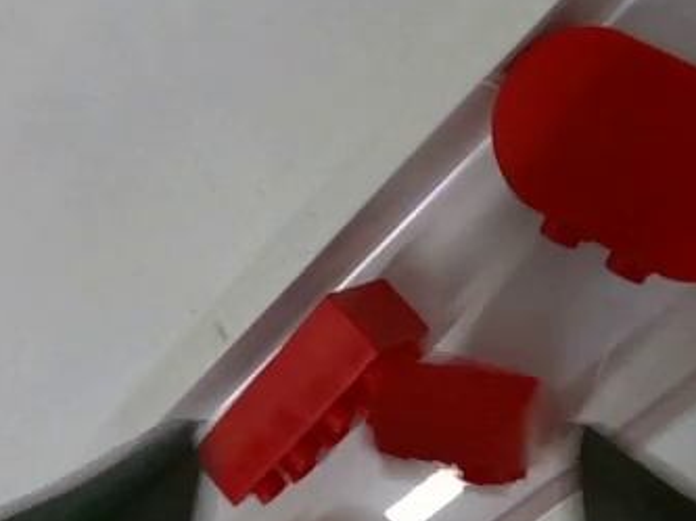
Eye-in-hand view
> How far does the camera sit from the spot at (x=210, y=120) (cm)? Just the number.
24.5
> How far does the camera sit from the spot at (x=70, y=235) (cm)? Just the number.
27.4
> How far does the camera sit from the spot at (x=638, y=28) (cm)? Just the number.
18.8
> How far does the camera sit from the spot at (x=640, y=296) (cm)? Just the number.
19.2
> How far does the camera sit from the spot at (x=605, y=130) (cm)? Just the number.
16.2
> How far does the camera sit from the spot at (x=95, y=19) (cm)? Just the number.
26.0
